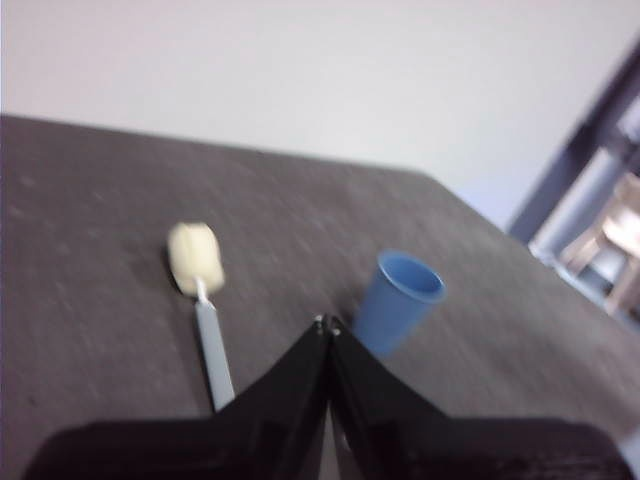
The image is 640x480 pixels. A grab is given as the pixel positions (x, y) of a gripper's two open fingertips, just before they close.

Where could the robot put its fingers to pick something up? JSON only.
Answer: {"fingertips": [[366, 274], [435, 315]]}

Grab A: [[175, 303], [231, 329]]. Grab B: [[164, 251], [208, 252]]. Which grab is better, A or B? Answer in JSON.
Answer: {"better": "A", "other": "off_balance"}

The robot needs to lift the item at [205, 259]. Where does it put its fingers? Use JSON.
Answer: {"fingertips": [[172, 316], [222, 306]]}

